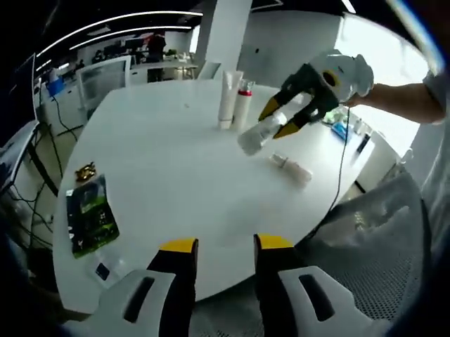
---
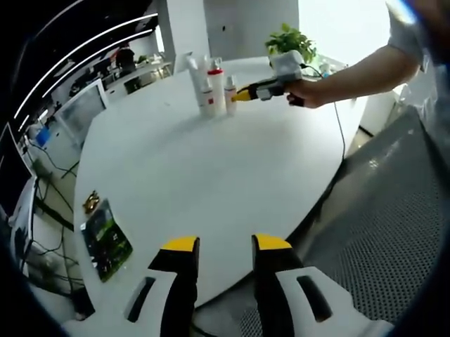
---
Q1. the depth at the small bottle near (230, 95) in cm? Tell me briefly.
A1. It's about 34.7 centimeters away.

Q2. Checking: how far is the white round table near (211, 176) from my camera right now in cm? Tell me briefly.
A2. 27.1 centimeters.

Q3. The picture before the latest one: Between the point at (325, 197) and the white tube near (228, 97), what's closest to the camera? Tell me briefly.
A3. Closer: the point at (325, 197)

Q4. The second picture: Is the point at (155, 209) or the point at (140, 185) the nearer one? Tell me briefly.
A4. The point at (155, 209) is closest.

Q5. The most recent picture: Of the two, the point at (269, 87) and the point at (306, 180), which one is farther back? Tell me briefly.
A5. Looks like the point at (269, 87).

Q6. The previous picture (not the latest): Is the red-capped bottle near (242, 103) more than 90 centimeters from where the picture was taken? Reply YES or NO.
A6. NO

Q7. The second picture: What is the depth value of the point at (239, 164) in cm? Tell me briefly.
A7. It's roughly 28.3 centimeters from the lens.

